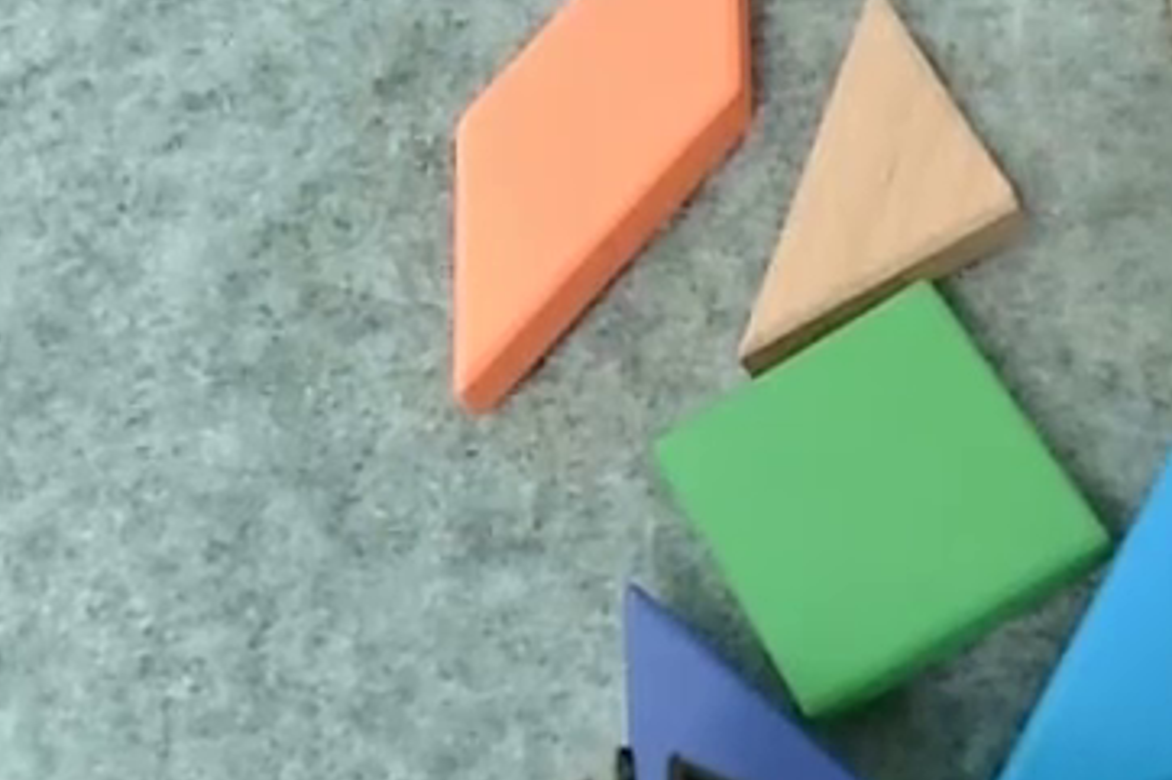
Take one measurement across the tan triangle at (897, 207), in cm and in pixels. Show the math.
Actual size ~ 2.4 cm
Edge pixels: (803, 174), (1001, 245)
Size in the image = sqrt((1001 - 803)**2 + (245 - 174)**2) = 210 px
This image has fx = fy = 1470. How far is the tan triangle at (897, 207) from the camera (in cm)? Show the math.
Depth = focal length * actual size / size in the image = 1470 * 2.4 / 210 = 16.8 cm
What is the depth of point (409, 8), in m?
0.185
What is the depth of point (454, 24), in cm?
18.4
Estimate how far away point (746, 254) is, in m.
0.171
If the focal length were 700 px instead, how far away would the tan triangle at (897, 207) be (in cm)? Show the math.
Depth = focal length * actual size / size in the image = 700 * 2.4 / 210 = 8.0 cm
